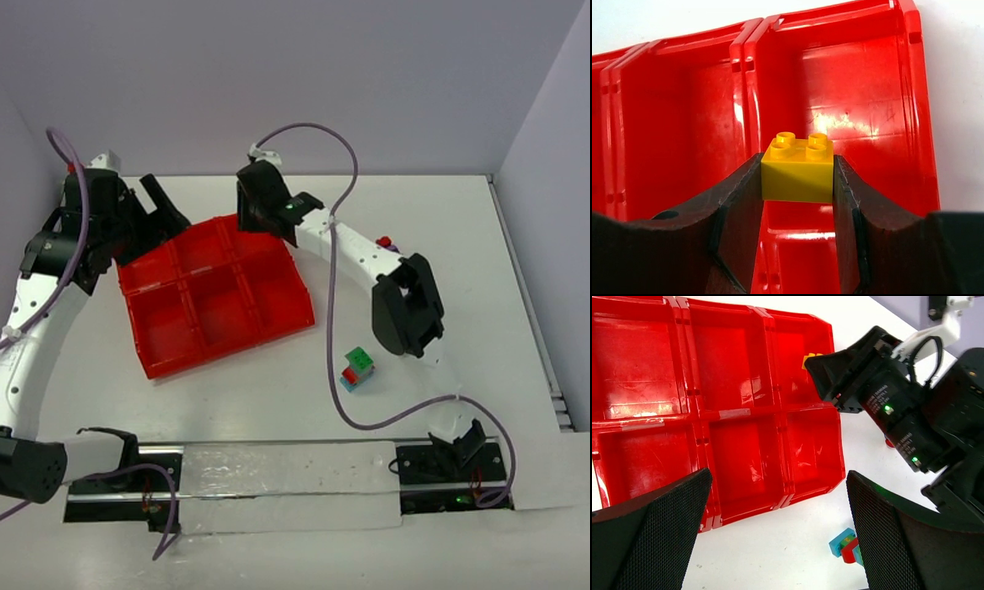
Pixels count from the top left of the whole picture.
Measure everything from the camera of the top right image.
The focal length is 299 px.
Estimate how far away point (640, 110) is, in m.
0.250
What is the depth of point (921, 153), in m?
0.173
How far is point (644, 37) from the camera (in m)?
0.326
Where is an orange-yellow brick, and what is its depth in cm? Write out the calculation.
Location: (797, 175)
Edges: (760, 165), (832, 169)
Span in the image = √((832 - 760)² + (169 - 165)²) = 72 px
Actual span ≈ 3.0 cm
Distance from the camera = focal length × actual span / span in the image = 299 × 3.0 / 72 = 12.5 cm
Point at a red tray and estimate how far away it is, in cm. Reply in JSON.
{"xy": [917, 95], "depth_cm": 17.3}
